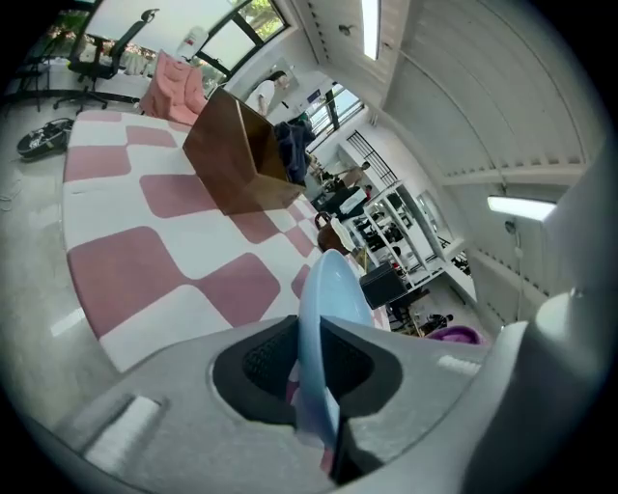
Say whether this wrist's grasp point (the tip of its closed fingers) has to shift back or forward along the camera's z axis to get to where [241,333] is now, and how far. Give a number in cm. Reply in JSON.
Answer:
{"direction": "back", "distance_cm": 3.6}

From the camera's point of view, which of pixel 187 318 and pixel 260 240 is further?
pixel 260 240

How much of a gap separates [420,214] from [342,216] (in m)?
1.494

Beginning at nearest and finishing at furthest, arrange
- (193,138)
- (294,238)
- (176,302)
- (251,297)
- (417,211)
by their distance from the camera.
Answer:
1. (176,302)
2. (251,297)
3. (193,138)
4. (294,238)
5. (417,211)

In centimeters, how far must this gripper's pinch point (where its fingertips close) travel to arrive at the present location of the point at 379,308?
48.3

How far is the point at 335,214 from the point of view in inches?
82.38

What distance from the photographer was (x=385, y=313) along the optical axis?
49.9 cm

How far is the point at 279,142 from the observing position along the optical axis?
212mm

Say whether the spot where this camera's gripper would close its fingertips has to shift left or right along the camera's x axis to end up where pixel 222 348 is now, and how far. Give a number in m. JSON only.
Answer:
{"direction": "left", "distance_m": 0.048}

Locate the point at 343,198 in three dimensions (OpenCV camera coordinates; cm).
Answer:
(52.7, -63.8, 191.2)

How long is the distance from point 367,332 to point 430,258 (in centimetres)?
381.1

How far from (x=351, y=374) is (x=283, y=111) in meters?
3.974

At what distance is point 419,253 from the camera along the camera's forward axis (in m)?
2.341

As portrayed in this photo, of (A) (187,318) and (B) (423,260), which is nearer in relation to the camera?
(A) (187,318)

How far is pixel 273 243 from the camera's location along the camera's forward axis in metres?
0.225

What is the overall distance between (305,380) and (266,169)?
0.284 m

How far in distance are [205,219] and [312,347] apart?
0.167m

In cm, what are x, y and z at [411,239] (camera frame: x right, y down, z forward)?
(195.0, -9.2, 231.5)

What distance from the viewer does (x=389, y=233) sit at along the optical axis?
2553mm

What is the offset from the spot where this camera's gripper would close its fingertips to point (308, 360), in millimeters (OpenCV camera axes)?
(-5, 28, -23)

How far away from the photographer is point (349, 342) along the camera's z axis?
0.226 feet

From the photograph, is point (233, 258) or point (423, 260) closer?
point (233, 258)

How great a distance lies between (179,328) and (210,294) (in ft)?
0.126

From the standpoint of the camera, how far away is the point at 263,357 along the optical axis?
6.8cm

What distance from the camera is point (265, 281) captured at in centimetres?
16.7

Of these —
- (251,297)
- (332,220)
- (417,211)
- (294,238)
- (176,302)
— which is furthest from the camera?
(417,211)

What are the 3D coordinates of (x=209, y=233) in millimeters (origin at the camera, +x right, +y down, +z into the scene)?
(-103, -12, 142)
